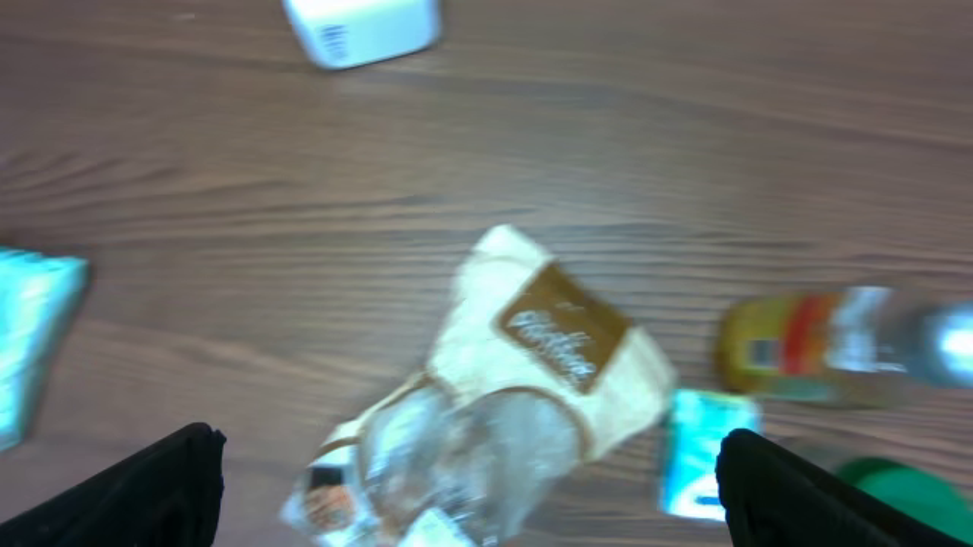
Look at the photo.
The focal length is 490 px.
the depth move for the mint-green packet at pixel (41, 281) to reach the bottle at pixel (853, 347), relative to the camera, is closer
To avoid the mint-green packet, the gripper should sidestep right.
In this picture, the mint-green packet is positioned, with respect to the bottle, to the left.
